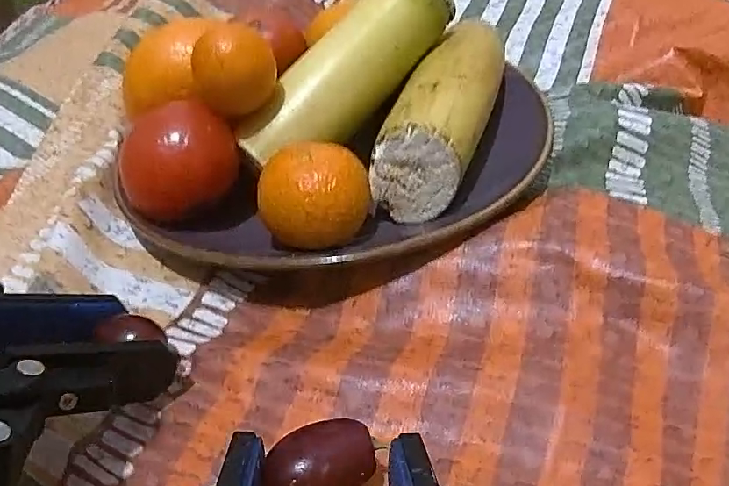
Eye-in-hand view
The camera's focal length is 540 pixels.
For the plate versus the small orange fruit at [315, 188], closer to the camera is the small orange fruit.
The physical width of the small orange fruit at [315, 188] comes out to 37 millimeters.
